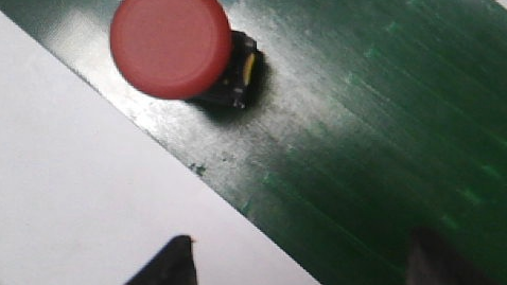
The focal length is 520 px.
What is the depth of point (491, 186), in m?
0.23
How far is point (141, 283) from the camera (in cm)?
9.0
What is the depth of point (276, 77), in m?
0.23
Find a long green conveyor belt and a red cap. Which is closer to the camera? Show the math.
Long green conveyor belt: at (413, 107), depth ≈ 23.1 cm
Red cap: at (170, 28), depth ≈ 16.9 cm
Compare the depths: 16.9 < 23.1
Closer: red cap
